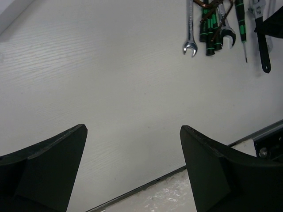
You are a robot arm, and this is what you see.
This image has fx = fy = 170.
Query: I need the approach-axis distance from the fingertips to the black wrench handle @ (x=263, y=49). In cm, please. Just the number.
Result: 28.4
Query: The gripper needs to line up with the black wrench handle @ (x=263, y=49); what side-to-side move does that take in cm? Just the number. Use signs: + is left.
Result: -29.7
